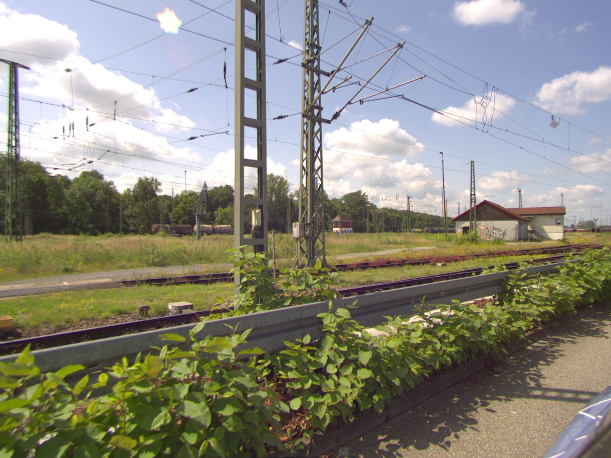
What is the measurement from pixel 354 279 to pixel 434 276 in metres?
2.77

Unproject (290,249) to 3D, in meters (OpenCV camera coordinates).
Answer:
(-1.08, 1.44, 27.20)

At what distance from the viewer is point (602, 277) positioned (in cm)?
724

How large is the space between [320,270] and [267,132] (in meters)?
9.09

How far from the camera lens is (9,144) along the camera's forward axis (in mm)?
27344

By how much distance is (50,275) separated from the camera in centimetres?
1414

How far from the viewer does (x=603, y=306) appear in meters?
7.52

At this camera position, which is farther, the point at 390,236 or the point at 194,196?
the point at 390,236

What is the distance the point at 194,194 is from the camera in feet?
116

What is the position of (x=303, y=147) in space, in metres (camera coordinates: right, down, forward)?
(-0.09, -2.75, 13.24)

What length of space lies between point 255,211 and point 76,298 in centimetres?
716

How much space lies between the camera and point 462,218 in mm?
64882

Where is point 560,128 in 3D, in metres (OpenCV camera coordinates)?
(12.26, -4.66, 18.91)

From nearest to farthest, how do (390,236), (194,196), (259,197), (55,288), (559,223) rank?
(259,197)
(55,288)
(194,196)
(390,236)
(559,223)

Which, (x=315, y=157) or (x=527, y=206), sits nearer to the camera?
(x=315, y=157)

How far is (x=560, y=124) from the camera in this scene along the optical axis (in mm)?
18776

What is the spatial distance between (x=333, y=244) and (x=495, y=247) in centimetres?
1342

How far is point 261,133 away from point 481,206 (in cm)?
6607

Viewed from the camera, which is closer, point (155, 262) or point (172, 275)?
point (172, 275)

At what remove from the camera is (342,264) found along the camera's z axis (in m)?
19.8

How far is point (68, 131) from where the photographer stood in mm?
22499

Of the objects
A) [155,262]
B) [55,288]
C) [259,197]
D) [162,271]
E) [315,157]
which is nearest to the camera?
[259,197]

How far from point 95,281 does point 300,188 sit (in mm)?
7746
